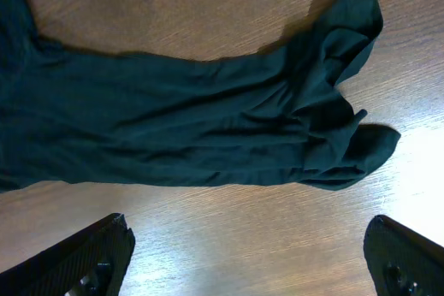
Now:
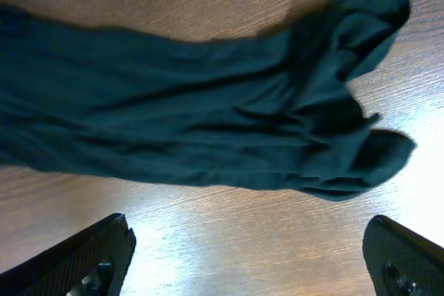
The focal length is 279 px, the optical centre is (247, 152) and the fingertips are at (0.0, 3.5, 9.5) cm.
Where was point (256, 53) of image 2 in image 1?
[259, 67]
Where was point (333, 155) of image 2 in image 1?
[329, 148]
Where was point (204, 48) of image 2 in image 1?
[215, 65]
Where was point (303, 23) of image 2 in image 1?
[296, 40]
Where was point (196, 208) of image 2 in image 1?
[199, 202]
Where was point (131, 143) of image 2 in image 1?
[152, 151]
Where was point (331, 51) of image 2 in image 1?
[320, 61]
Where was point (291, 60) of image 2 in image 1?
[288, 71]
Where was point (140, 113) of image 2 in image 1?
[160, 123]
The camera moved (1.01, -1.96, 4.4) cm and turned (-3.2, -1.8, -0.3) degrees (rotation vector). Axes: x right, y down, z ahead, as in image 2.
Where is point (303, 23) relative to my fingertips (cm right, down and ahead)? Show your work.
Match in image 1: (296, 40)
Lens distortion: small
Without the rotation = (296, 40) rotated by (3.2, 1.8, 0.3) degrees = (307, 21)
Parallax in x = 307 - 303 = 4 px, too small to triangulate
Estimated depth ≈ 22.5 cm
Right of the camera = (x - centre x) · depth / focal length = (303 - 247) · 22.5 / 279 = 4.5 cm
Down from the camera = (y - centre y) · depth / focal length = (23 - 152) · 22.5 / 279 = -10.4 cm
Offset = (right, down, depth) - fingertips = (4.5, -10.4, 22.5) - (0.0, 3.5, 9.5) = (4.5, -13.9, 13.0) cm
Between the fingers? no
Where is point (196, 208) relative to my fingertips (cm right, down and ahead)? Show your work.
Match in image 1: (199, 202)
Lens distortion: small
Without the rotation = (199, 202) rotated by (3.2, 1.8, 0.3) degrees = (208, 186)
Parallax in y = 186 - 208 = -22 px
Pixels from centre = 186 - 152 = 34 px
Depth = (focal length · move down - pixels from centre · move ahead) / parallax = (279 · (-1.96) - 34 · 4.4) / (-22) = (-546.84 - 149.6) / (-22) = -696.44 / (-22) = 31.7 cm
Right of the camera = (x - centre x) · depth / focal length = (196 - 247) · 31.7 / 279 = -5.8 cm
Down from the camera = (y - centre y) · depth / focal length = (208 - 152) · 31.7 / 279 = 6.4 cm
Offset = (right, down, depth) - fingertips = (-5.8, 6.4, 31.7) - (0.0, 3.5, 9.5) = (-5.8, 2.9, 22.2) cm
Between the fingers? no
